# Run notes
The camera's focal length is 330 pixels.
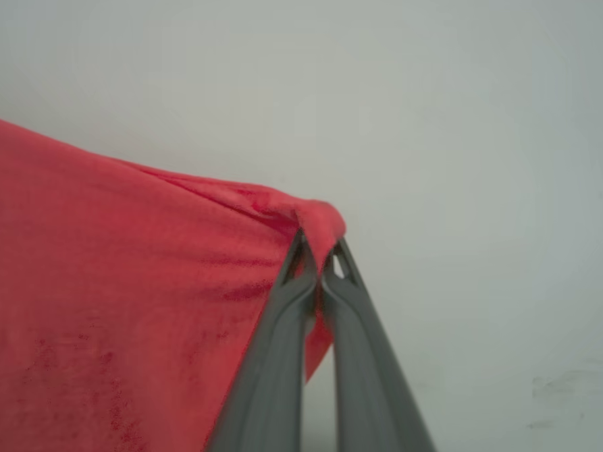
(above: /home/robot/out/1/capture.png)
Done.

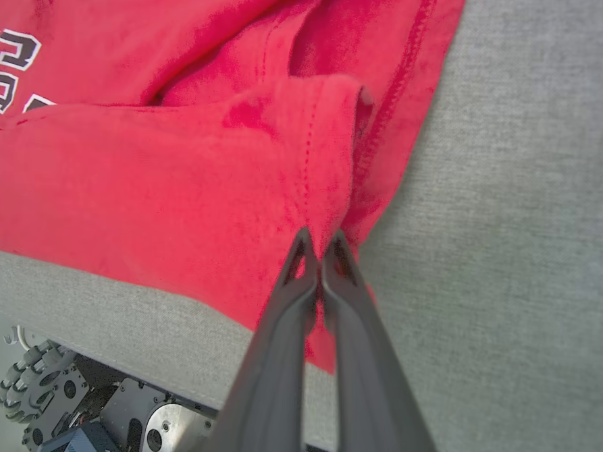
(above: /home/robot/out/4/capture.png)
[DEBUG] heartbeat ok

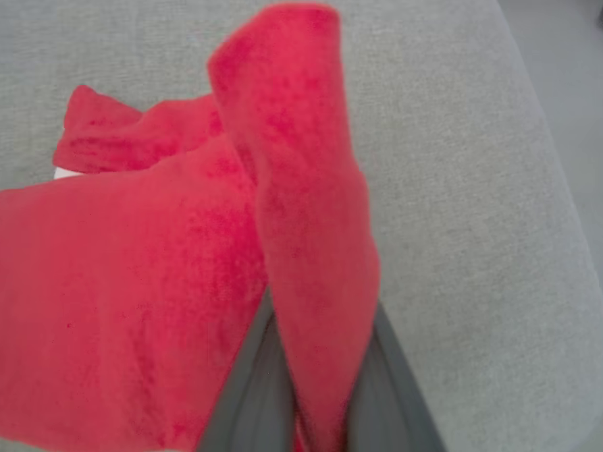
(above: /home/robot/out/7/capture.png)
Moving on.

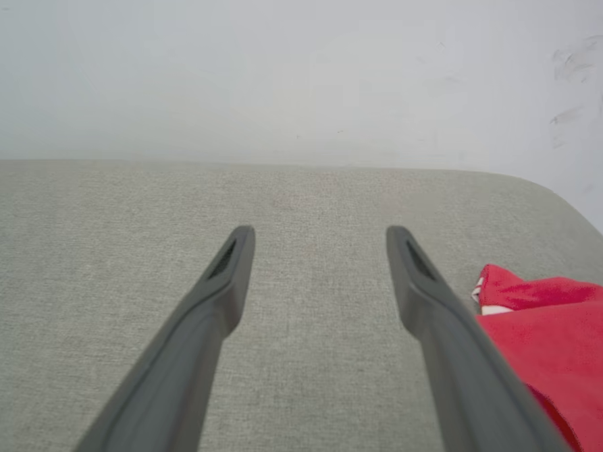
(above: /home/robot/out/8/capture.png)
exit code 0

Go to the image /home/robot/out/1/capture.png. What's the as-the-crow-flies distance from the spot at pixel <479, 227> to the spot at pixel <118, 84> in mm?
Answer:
A straight line from the spot at pixel <479, 227> to the spot at pixel <118, 84> would be 390 mm long.
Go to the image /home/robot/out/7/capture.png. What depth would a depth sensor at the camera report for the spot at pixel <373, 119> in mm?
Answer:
The depth of the spot at pixel <373, 119> is 192 mm.
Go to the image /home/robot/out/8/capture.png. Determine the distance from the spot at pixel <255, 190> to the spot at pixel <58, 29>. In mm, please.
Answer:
The actual distance between the spot at pixel <255, 190> and the spot at pixel <58, 29> is close to 401 mm.
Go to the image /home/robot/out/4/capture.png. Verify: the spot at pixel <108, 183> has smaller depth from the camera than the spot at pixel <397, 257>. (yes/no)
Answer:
No.
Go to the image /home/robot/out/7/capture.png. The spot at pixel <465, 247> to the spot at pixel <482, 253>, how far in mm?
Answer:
A straight line from the spot at pixel <465, 247> to the spot at pixel <482, 253> would be 11 mm long.
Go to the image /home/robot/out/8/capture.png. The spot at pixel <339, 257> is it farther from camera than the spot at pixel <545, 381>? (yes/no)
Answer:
Yes.
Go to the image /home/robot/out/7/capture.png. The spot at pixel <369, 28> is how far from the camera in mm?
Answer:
The spot at pixel <369, 28> lies at roughly 201 mm from the camera.
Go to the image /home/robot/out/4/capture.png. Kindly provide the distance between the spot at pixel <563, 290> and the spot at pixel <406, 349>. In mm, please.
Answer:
Going straight from the spot at pixel <563, 290> to the spot at pixel <406, 349> covers 60 mm.
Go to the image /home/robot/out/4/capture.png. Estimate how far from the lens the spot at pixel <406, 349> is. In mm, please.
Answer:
In camera coordinates, the spot at pixel <406, 349> has a depth of 131 mm.
